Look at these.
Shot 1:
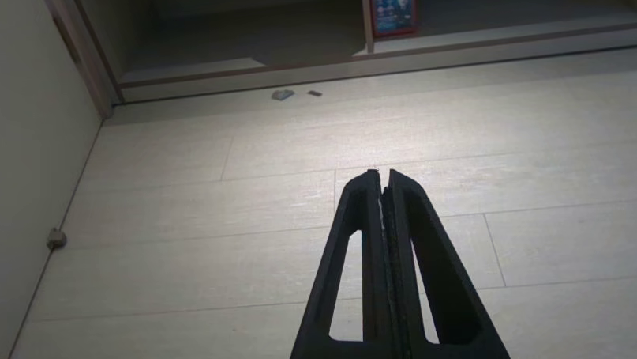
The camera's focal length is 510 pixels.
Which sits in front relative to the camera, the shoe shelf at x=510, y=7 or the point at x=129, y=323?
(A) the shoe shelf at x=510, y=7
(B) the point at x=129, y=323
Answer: B
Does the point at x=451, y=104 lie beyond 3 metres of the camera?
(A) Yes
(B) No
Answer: B
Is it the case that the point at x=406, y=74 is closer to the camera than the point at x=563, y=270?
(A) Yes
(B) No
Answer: B
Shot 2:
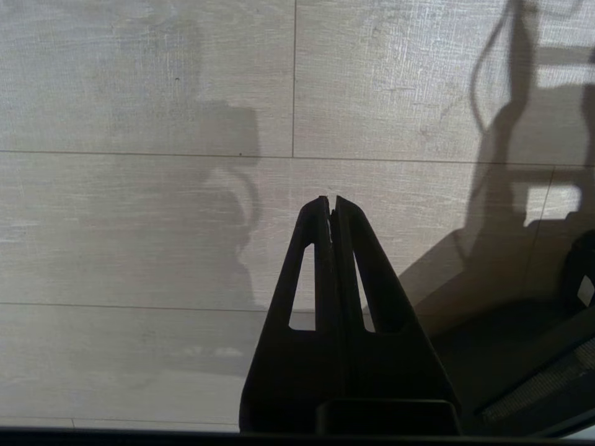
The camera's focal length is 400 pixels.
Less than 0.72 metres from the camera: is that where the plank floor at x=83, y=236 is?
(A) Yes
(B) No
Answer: A
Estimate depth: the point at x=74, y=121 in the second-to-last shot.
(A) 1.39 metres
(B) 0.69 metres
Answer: A
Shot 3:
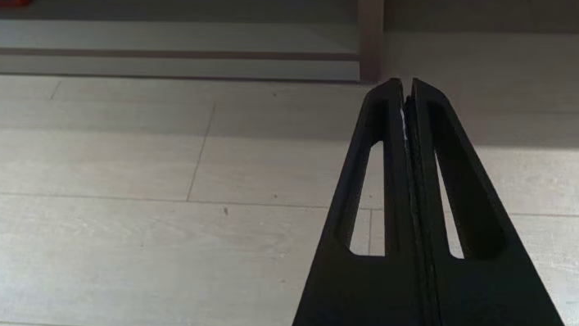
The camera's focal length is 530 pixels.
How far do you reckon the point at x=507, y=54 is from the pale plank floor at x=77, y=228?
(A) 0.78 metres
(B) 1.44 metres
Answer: A
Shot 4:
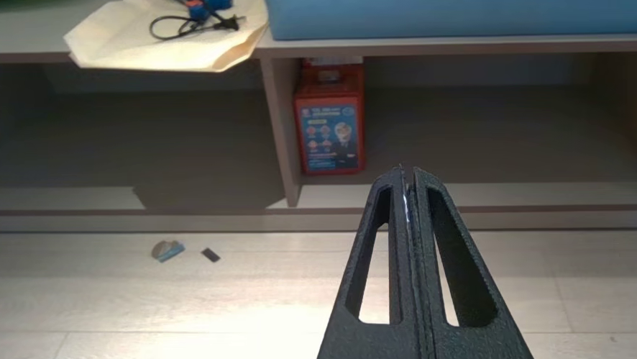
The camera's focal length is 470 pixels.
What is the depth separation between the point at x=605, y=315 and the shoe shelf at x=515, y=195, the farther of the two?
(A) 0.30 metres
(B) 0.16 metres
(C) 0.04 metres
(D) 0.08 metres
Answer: B
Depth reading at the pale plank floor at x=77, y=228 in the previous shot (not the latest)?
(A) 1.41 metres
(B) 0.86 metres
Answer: B
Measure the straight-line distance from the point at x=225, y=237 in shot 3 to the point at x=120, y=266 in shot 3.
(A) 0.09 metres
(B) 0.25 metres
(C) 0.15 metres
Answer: C
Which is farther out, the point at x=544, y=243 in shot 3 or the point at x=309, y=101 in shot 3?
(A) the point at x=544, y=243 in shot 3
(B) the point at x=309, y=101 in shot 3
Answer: B
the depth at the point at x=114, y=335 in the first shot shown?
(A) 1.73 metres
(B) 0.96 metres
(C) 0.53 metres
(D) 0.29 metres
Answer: B
